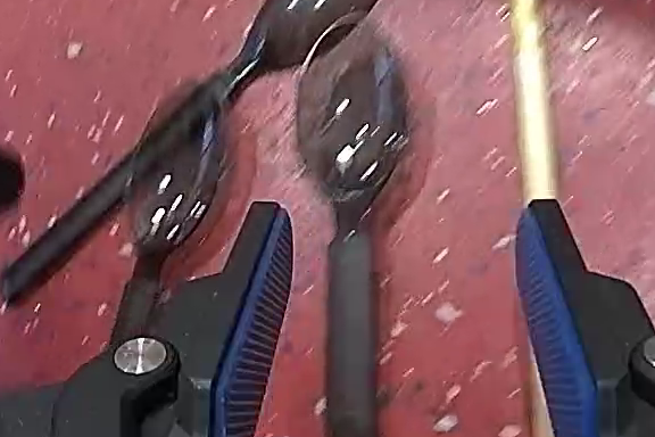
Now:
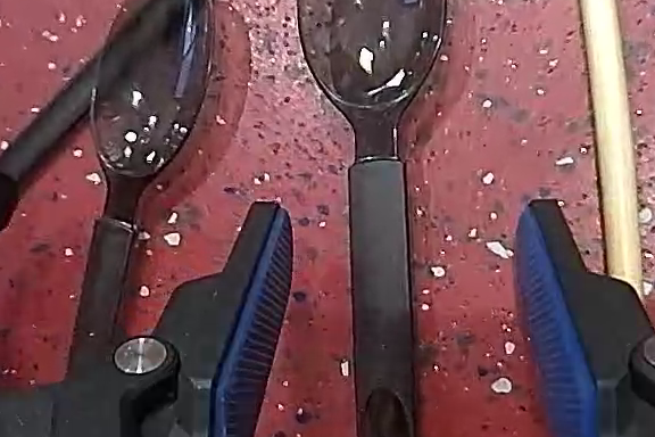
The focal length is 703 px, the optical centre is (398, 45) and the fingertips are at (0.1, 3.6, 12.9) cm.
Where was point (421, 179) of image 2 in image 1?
[385, 257]
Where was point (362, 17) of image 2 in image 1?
[346, 122]
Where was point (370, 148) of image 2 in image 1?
[347, 228]
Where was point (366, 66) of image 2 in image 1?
[347, 162]
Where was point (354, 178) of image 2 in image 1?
[333, 253]
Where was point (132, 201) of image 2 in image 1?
[156, 268]
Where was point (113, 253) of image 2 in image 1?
[138, 308]
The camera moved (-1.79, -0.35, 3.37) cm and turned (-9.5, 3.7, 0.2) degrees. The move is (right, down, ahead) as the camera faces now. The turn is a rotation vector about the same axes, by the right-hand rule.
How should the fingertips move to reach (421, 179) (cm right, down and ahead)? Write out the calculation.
In image 1: (385, 257)
Lens distortion: small
Without the rotation = (385, 257) rotated by (9.5, -3.7, -0.2) degrees = (341, 135)
Shift in x = 341 - 421 = -80 px
Pixels from centre = 341 - 398 = -57 px
Depth = (focal length · move right - pixels from centre · move ahead) / shift = (703 · (-1.79) - (-57) · 3.37) / (-80) = (-1258.37 - (-192.09)) / (-80) = -1066.28 / (-80) = 13.3 cm
Right of the camera = (x - centre x) · depth / focal length = (421 - 398) · 13.3 / 703 = 0.4 cm
Down from the camera = (y - centre y) · depth / focal length = (179 - 45) · 13.3 / 703 = 2.5 cm
From the fingertips = (right, down, depth) - fingertips = (0.4, 2.5, 13.3) - (0.1, 3.6, 12.9) = (0.3, -1.1, 0.4) cm
Would the fingertips close on that exact spot? maybe
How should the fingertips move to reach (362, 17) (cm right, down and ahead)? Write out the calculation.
In image 1: (346, 122)
Lens distortion: small
Without the rotation = (346, 122) rotated by (9.5, -3.7, -0.2) degrees = (300, 5)
Shift in x = 300 - 362 = -62 px
Pixels from centre = 300 - 398 = -98 px
Depth = (focal length · move right - pixels from centre · move ahead) / shift = (703 · (-1.79) - (-98) · 3.37) / (-62) = (-1258.37 - (-330.26)) / (-62) = -928.11 / (-62) = 15.0 cm
Right of the camera = (x - centre x) · depth / focal length = (362 - 398) · 15.0 / 703 = -0.8 cm
Down from the camera = (y - centre y) · depth / focal length = (17 - 45) · 15.0 / 703 = -0.6 cm
From the fingertips = (right, down, depth) - fingertips = (-0.8, -0.6, 15.0) - (0.1, 3.6, 12.9) = (-0.9, -4.2, 2.1) cm
Would the fingertips close on that exact spot? no
